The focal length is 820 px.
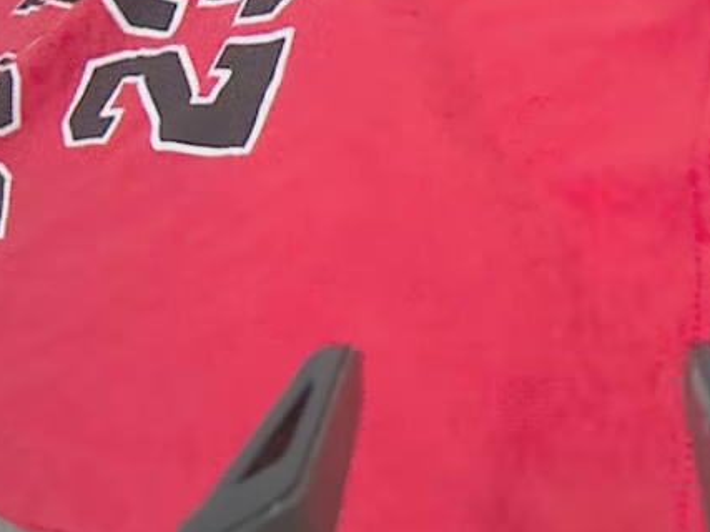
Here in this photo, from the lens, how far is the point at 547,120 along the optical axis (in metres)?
0.191

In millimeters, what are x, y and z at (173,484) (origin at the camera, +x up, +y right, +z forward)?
(-47, -38, 187)

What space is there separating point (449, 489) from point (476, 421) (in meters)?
0.014

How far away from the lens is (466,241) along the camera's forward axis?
0.181 m

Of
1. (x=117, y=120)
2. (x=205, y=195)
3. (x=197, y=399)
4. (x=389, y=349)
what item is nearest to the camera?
(x=389, y=349)

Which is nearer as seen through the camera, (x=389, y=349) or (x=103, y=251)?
(x=389, y=349)

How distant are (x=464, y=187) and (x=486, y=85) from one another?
3.2cm

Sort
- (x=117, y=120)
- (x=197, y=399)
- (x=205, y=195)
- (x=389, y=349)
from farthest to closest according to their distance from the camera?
(x=117, y=120) → (x=205, y=195) → (x=197, y=399) → (x=389, y=349)

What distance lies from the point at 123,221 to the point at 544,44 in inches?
4.82

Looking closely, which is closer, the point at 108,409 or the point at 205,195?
the point at 108,409

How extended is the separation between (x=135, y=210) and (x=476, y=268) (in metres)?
0.106

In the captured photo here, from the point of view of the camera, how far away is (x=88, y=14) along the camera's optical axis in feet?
0.952

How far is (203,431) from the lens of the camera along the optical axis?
191 mm

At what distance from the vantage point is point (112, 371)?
0.214 meters

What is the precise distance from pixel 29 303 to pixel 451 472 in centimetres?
13.7

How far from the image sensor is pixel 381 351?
0.178 meters

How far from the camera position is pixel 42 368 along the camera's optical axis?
227 mm

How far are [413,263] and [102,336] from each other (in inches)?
3.34

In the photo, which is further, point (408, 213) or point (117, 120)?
point (117, 120)

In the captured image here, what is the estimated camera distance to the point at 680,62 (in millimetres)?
181

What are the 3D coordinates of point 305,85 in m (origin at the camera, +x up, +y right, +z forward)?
(0.049, -0.013, 0.232)

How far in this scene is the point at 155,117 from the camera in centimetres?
25.7

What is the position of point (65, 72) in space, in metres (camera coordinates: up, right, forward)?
(0.062, -0.090, 0.288)
